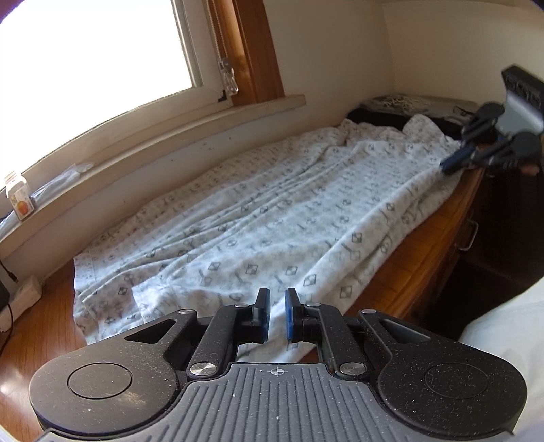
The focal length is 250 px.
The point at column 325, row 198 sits 31.0 centimeters from the camera.
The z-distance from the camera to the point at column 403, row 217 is 24.3 centimeters.
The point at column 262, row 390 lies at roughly 5.2 centimeters from the camera.
